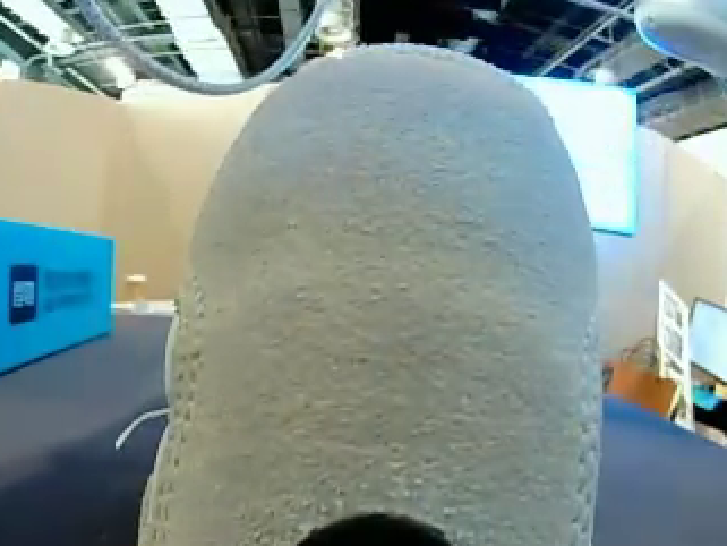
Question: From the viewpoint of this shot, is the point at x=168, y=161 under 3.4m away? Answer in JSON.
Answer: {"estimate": true}

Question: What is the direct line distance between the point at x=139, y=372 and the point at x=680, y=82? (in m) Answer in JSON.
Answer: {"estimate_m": 4.98}

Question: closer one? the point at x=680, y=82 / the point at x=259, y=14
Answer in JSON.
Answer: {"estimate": "point at x=680, y=82"}

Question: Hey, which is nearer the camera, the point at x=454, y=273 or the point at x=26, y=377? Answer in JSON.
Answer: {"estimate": "point at x=454, y=273"}

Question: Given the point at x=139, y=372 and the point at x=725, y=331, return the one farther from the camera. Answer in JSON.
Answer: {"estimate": "point at x=725, y=331"}

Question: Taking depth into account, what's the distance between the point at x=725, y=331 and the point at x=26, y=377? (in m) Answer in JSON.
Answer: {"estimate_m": 2.79}

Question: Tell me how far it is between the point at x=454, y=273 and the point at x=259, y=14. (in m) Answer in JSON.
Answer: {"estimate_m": 5.75}

